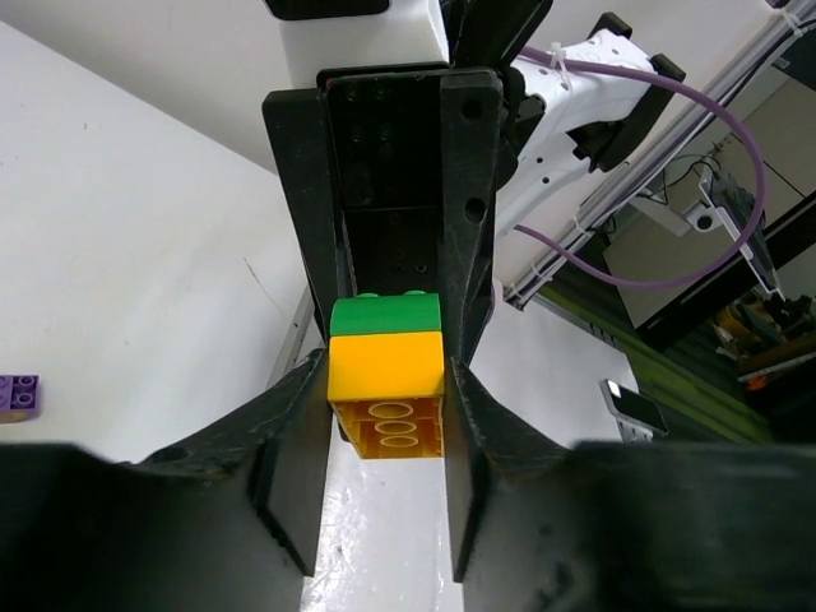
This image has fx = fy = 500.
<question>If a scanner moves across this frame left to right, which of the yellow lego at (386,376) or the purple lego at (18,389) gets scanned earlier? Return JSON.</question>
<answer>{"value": "the purple lego"}</answer>
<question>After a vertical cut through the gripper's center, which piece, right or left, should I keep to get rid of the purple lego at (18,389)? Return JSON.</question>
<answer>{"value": "right"}</answer>
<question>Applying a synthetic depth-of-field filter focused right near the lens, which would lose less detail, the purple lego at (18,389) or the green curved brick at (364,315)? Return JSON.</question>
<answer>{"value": "the green curved brick"}</answer>
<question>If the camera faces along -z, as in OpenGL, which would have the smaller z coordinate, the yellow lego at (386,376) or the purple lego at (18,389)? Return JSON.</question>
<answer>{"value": "the purple lego"}</answer>
